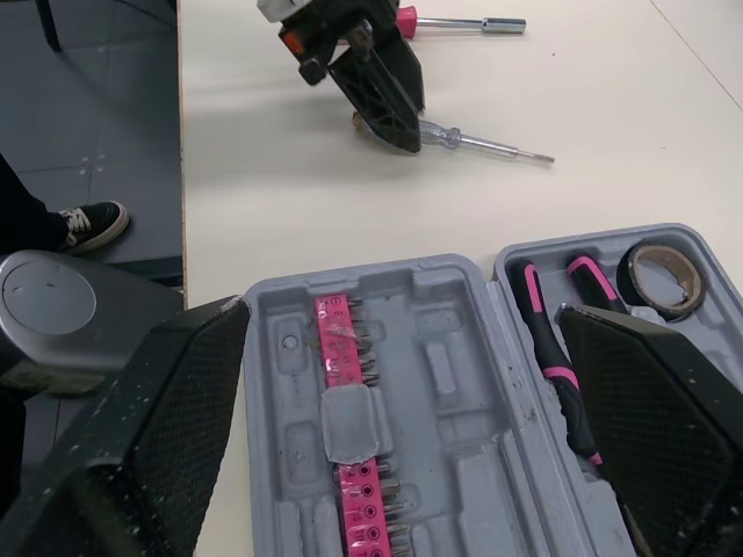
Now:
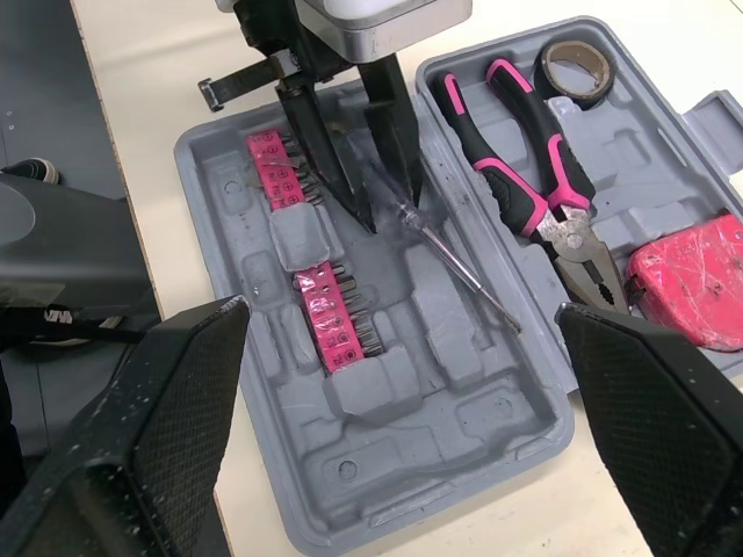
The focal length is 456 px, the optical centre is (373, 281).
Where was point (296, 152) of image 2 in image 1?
[361, 321]
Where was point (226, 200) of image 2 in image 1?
[282, 355]
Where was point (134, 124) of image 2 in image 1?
[209, 255]
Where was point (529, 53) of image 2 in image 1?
[616, 253]
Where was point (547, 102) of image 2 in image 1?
[630, 309]
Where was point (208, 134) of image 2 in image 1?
[278, 289]
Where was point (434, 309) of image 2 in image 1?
[481, 540]
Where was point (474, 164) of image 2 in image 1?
[544, 370]
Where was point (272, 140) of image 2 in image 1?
[339, 305]
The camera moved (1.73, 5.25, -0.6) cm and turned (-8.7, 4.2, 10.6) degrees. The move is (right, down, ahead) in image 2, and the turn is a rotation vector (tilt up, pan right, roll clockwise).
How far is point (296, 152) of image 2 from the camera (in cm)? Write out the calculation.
Match in image 1: (361, 321)
Lens distortion: small
Without the rotation = (361, 321) rotated by (8.7, -4.2, -10.6) degrees = (329, 257)
Parallax in y = 257 - 152 = 105 px
Pixels from centre = 257 - 281 = -24 px
Depth = (focal length * move down - pixels from centre * move ahead) / parallax = (456 * 5.25 - (-24) * (-0.6)) / 105 = (2394 - 14.4) / 105 = 2379.6 / 105 = 22.7 cm
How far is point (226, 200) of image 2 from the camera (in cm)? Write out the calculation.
Match in image 1: (282, 355)
Lens distortion: small
Without the rotation = (282, 355) rotated by (8.7, -4.2, -10.6) degrees = (257, 305)
Parallax in y = 305 - 200 = 105 px
Pixels from centre = 305 - 281 = 24 px
Depth = (focal length * move down - pixels from centre * move ahead) / parallax = (456 * 5.25 - 24 * (-0.6)) / 105 = (2394 - (-14.4)) / 105 = 2408.4 / 105 = 22.9 cm
